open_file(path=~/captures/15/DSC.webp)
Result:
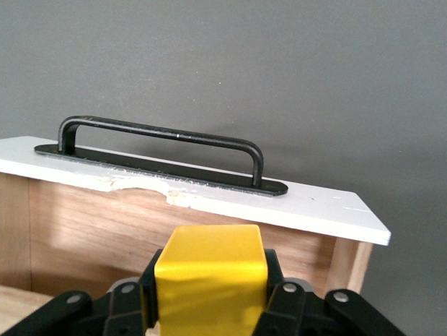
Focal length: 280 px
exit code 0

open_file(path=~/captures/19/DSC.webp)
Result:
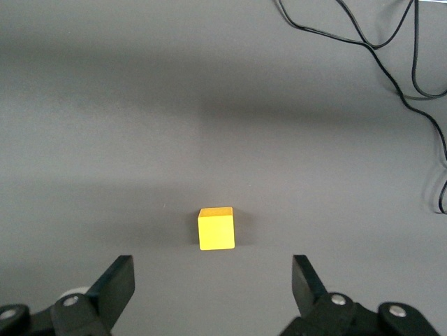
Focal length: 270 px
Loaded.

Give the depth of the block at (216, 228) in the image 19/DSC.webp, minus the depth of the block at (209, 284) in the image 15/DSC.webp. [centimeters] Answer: 26.4cm.
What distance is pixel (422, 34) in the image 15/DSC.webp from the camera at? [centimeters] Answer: ~29.7cm.
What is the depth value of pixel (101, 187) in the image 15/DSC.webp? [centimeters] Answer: ~18.8cm.
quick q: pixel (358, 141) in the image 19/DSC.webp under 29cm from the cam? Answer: Nope.
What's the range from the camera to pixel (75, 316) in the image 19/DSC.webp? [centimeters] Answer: ~9.6cm.
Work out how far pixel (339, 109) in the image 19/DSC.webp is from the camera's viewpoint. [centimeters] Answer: ~41.7cm.
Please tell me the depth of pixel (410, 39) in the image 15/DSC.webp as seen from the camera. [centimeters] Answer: ~30.0cm.
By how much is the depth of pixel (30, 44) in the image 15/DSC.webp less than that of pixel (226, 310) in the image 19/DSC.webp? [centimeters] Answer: 8.5cm.
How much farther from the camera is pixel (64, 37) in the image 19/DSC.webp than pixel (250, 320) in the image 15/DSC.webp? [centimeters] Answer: 28.1cm.
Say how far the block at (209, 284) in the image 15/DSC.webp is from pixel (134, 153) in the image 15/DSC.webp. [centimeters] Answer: ~29.2cm.
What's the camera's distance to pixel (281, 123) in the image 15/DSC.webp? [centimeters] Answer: ~34.2cm.
